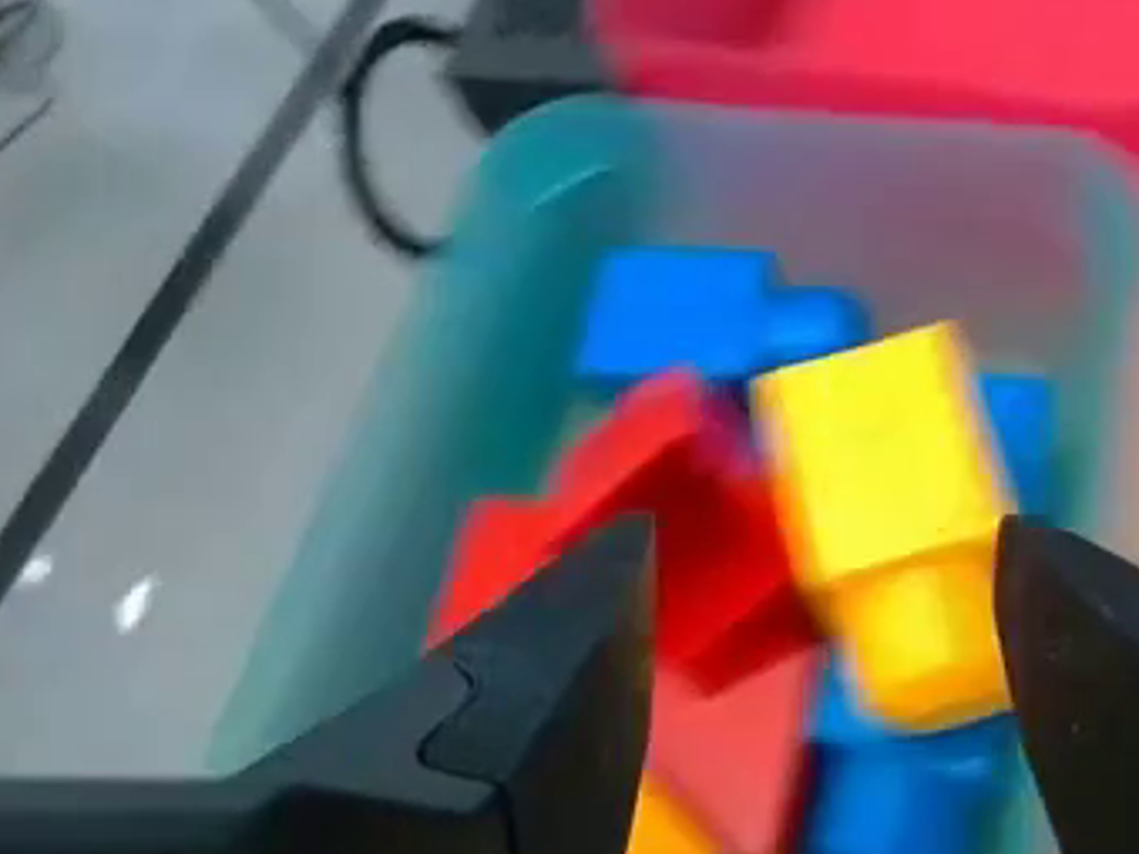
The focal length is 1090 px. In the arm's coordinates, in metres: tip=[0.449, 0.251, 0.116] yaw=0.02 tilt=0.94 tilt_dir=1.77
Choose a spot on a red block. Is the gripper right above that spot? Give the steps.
Red block: pixel (727, 738)
Where the gripper would land: (905, 742)
Error right in the picture: about -0.031 m
Error up in the picture: about 0.007 m
Picture right, in the arm's axes = (cos(yaw), sin(yaw)) = (cos(0.02), sin(0.02)) = (1.000, 0.020)
Picture up, in the arm's axes = (-sin(yaw), cos(yaw)) = (-0.020, 1.000)
Move = error right * picture right + error up * picture up = -0.031 * (1.000, 0.020) + 0.007 * (-0.020, 1.000) = (-0.031, 0.006) m
Target = tip + move = (0.449, 0.251) + (-0.031, 0.006) = (0.418, 0.257) m
Distance to move = sqrt((-0.031)^2 + 0.006^2) = 0.032 m
Lined up (within 0.02 m)? 0.032 >= 0.02, so no
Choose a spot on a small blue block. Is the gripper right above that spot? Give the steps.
Small blue block: pixel (680, 294)
Where the gripper would land: (905, 742)
Error right in the picture: about -0.039 m
Error up in the picture: about 0.097 m
Picture right, in the arm's axes = (cos(yaw), sin(yaw)) = (cos(0.02), sin(0.02)) = (1.000, 0.020)
Picture up, in the arm's axes = (-sin(yaw), cos(yaw)) = (-0.020, 1.000)
Move = error right * picture right + error up * picture up = -0.039 * (1.000, 0.020) + 0.097 * (-0.020, 1.000) = (-0.041, 0.096) m
Target = tip + move = (0.449, 0.251) + (-0.041, 0.096) = (0.408, 0.347) m
Distance to move = sqrt((-0.041)^2 + 0.096^2) = 0.104 m
Lined up (within 0.02 m)? 0.104 >= 0.02, so no
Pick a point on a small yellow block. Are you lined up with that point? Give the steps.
Small yellow block: pixel (892, 479)
Where the gripper would land: (905, 742)
Error right in the picture: about 0.003 m
Error up in the picture: about 0.034 m
Picture right, in the arm's axes = (cos(yaw), sin(yaw)) = (cos(0.02), sin(0.02)) = (1.000, 0.020)
Picture up, in the arm's axes = (-sin(yaw), cos(yaw)) = (-0.020, 1.000)
Move = error right * picture right + error up * picture up = 0.003 * (1.000, 0.020) + 0.034 * (-0.020, 1.000) = (0.002, 0.034) m
Target = tip + move = (0.449, 0.251) + (0.002, 0.034) = (0.451, 0.285) m
Distance to move = sqrt(0.002^2 + 0.034^2) = 0.034 m
Lined up (within 0.02 m)? 0.034 >= 0.02, so no
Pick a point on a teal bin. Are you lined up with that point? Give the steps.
Teal bin: pixel (972, 223)
Where the gripper would land: (905, 742)
Error right in the picture: about 0.021 m
Error up in the picture: about 0.097 m
Picture right, in the arm's axes = (cos(yaw), sin(yaw)) = (cos(0.02), sin(0.02)) = (1.000, 0.020)
Picture up, in the arm's axes = (-sin(yaw), cos(yaw)) = (-0.020, 1.000)
Move = error right * picture right + error up * picture up = 0.021 * (1.000, 0.020) + 0.097 * (-0.020, 1.000) = (0.019, 0.097) m
Target = tip + move = (0.449, 0.251) + (0.019, 0.097) = (0.468, 0.348) m
Distance to move = sqrt(0.019^2 + 0.097^2) = 0.099 m
Lined up (within 0.02 m)? 0.099 >= 0.02, so no
